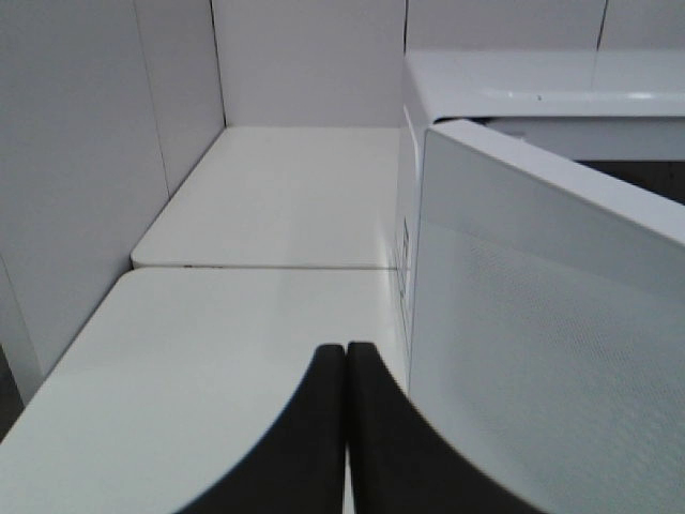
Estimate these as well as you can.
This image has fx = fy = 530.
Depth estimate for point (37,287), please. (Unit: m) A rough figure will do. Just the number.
0.50
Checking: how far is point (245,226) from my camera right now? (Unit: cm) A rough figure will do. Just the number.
77
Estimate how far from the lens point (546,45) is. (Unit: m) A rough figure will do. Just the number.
1.02
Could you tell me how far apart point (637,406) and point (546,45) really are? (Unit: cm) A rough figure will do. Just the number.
93
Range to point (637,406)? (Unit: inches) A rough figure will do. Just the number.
9
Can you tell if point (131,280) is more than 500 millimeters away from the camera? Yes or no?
yes
